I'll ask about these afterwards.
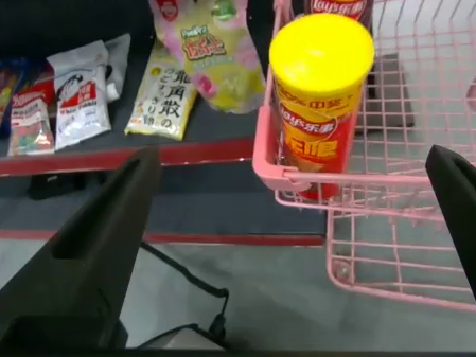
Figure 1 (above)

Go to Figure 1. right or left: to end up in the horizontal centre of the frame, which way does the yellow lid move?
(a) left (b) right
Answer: a
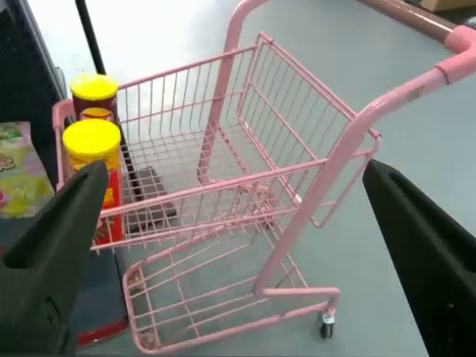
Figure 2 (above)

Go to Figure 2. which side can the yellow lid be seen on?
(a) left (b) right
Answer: a
